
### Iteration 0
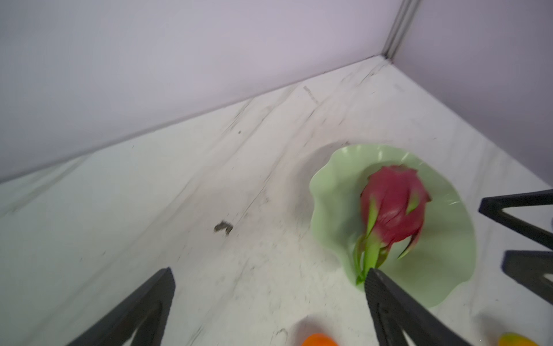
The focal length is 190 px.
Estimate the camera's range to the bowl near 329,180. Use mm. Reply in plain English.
330mm or so.
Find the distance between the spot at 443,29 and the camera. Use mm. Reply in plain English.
It's about 495mm away.
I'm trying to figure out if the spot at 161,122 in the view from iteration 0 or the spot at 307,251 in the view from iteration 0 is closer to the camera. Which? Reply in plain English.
It's the spot at 307,251 in the view from iteration 0.
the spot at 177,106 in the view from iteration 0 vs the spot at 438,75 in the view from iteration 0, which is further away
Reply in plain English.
The spot at 438,75 in the view from iteration 0, it's more distant.

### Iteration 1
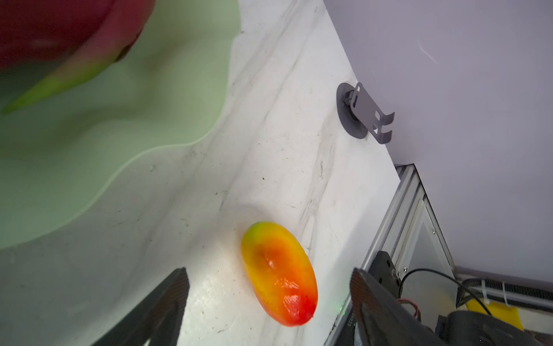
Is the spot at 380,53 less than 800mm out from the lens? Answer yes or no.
yes
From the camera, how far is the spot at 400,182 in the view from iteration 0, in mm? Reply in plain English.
That's 283mm.

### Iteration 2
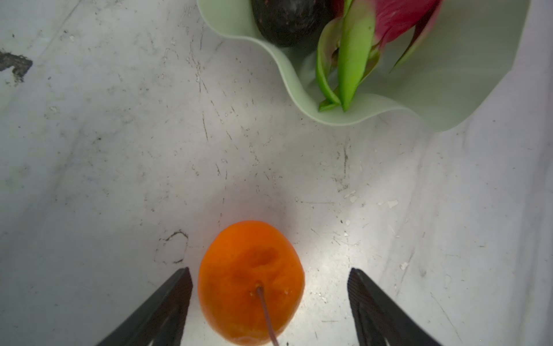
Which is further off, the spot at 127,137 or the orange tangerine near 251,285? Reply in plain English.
Looks like the spot at 127,137.
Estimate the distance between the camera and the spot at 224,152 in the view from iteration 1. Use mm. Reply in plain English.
Depth: 171mm.
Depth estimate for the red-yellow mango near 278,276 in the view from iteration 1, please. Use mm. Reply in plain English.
Roughly 136mm.
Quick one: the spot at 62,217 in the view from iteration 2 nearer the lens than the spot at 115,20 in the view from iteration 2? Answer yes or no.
yes
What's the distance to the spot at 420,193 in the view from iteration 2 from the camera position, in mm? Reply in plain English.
About 171mm.
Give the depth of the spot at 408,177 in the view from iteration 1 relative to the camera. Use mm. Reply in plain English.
387mm or so.
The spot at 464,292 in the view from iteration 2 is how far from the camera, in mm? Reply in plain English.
That's 163mm.
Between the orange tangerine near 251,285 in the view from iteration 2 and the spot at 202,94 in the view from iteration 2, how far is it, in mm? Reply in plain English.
Roughly 134mm.
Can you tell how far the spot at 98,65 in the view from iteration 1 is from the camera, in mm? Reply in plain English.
I'd say 94mm.
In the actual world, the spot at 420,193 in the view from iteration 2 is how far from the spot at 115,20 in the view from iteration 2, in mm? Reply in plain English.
290mm or so.
